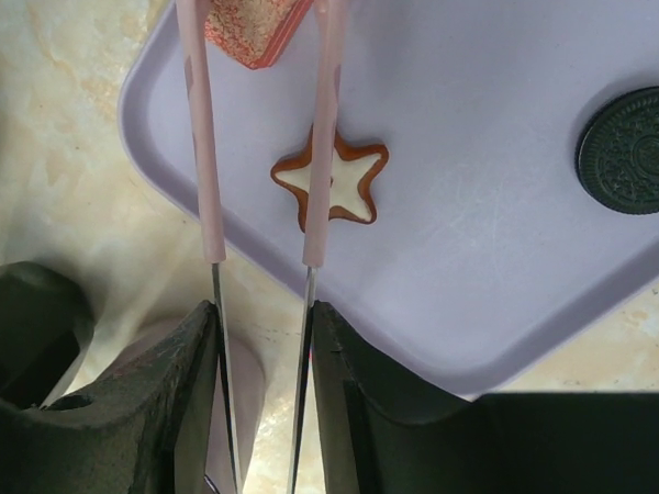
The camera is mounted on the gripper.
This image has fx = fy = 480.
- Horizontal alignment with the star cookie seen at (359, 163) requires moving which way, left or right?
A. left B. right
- B.
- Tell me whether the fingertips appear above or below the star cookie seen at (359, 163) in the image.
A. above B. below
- B.
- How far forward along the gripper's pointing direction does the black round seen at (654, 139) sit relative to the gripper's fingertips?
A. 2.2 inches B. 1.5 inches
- A.
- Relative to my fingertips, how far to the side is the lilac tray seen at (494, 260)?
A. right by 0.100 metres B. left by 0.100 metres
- A.
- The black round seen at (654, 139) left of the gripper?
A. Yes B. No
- B.
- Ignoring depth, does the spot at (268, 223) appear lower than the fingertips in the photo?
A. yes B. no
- B.
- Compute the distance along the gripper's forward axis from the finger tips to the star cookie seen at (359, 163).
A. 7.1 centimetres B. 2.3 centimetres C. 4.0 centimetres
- A.
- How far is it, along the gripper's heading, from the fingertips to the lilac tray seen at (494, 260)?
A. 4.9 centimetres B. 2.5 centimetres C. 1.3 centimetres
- A.
